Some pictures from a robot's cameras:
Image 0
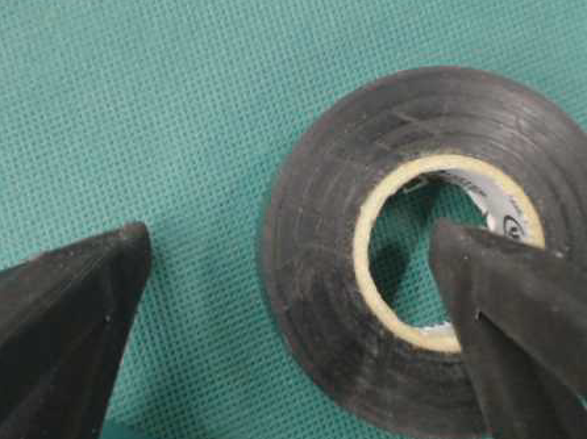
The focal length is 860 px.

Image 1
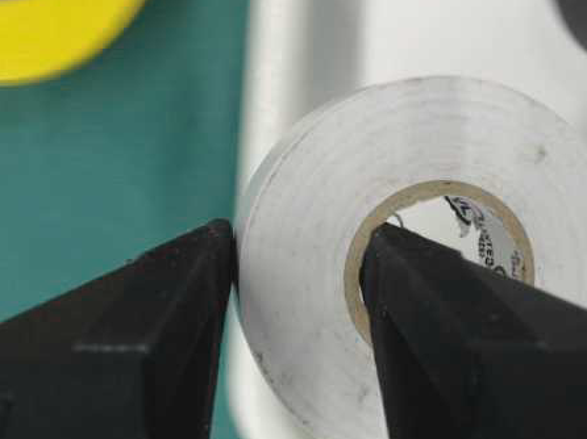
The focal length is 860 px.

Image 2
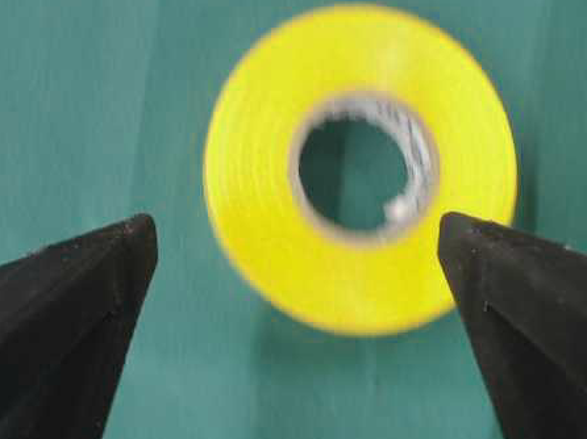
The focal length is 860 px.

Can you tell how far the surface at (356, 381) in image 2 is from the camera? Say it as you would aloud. twenty-two centimetres
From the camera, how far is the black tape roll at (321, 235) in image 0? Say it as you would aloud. sixteen centimetres
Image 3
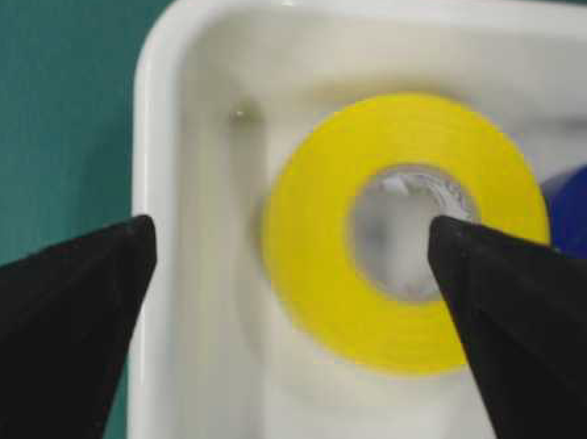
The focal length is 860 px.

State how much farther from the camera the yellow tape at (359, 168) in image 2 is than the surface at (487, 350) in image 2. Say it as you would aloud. nine centimetres
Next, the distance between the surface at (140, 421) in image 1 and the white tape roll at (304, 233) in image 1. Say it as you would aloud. seven centimetres
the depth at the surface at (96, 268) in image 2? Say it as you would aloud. twelve centimetres
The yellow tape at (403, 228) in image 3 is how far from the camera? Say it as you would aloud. twenty-five centimetres
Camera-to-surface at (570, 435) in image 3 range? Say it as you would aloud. twelve centimetres
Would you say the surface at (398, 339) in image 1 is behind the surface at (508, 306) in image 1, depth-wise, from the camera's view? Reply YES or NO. YES
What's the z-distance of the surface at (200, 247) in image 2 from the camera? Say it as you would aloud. twenty-two centimetres
